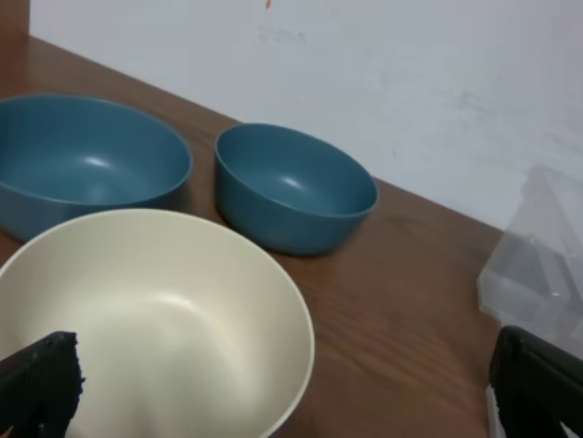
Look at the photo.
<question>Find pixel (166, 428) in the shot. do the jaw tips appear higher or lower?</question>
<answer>higher</answer>
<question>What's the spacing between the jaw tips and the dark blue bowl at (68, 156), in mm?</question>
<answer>369 millimeters</answer>
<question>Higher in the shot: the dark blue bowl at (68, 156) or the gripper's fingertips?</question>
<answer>the dark blue bowl at (68, 156)</answer>
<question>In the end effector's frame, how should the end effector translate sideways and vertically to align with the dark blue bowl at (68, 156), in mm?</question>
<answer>left: 195 millimeters, then down: 68 millimeters</answer>
